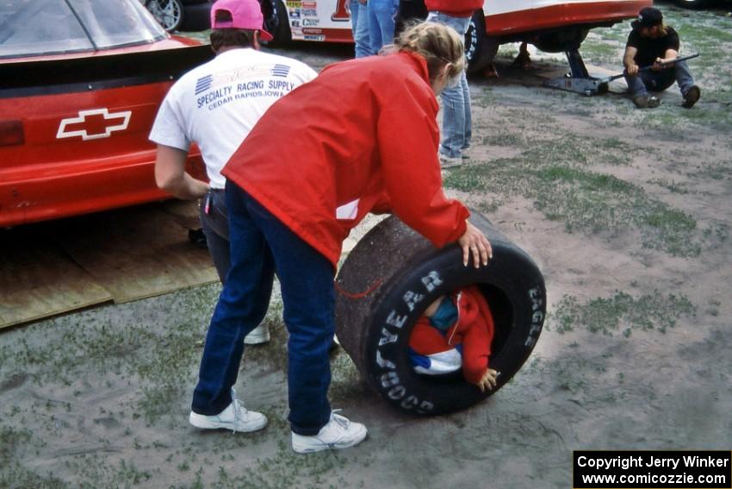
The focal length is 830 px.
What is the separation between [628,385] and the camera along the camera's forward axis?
3.26 metres

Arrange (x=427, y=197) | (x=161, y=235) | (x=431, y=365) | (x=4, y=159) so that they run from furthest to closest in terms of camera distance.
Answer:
(x=161, y=235)
(x=4, y=159)
(x=431, y=365)
(x=427, y=197)

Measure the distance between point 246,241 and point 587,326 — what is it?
1.76 meters

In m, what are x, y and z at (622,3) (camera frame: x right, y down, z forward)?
(2.58, -2.42, 8.30)

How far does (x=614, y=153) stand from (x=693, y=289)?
240 centimetres

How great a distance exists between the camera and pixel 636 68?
8000 millimetres

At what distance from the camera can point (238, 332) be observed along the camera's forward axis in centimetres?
286

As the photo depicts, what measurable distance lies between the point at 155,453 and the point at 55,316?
123 cm

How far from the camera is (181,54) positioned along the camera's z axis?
432 centimetres

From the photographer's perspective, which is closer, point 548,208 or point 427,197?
point 427,197

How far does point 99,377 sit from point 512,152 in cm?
390

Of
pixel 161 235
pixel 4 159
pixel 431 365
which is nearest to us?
pixel 431 365

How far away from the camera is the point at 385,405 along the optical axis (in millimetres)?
3152

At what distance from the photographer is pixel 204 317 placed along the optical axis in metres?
3.81

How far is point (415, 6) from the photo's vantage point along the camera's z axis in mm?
8688

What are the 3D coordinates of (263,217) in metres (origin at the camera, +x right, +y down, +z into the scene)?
(-0.32, -0.08, 2.53)

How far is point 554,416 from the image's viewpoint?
10.0 feet

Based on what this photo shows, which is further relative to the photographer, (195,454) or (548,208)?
(548,208)

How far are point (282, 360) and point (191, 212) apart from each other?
1859 millimetres

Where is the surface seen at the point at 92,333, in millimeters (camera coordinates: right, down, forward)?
(-1217, 395, 3678)

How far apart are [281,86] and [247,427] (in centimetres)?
125

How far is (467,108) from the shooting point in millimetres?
5918

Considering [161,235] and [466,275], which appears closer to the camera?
[466,275]
